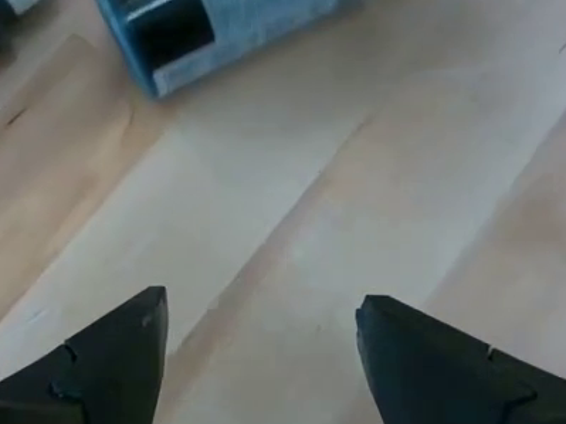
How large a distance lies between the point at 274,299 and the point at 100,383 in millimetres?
75

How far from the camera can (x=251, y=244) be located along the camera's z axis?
0.133m

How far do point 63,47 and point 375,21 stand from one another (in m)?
0.098

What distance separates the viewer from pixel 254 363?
127mm

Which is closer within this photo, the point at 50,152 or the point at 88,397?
the point at 88,397

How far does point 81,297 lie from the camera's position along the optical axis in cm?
12.4

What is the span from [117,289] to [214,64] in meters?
0.069

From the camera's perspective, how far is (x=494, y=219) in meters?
0.143

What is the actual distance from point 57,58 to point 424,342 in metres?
0.129

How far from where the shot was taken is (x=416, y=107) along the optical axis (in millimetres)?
147

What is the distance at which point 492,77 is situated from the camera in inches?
5.97

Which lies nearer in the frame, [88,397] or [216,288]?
[88,397]

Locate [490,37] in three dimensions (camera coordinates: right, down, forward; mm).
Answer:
(64, -54, 154)

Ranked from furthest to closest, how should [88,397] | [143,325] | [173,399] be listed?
[173,399] > [143,325] > [88,397]

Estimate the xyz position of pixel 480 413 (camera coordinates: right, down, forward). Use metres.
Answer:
(0.027, 0.028, 0.067)

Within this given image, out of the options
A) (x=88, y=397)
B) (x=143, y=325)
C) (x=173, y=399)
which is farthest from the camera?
(x=173, y=399)

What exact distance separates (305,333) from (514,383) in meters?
0.068

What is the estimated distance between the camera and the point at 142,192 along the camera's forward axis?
0.132 metres

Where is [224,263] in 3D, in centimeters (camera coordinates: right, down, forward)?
(-1.7, 1.5, 13.1)

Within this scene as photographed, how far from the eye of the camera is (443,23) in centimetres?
15.3

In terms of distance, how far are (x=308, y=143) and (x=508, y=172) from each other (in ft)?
0.197

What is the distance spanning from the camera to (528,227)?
14.4cm

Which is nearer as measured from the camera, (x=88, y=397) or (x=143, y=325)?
(x=88, y=397)
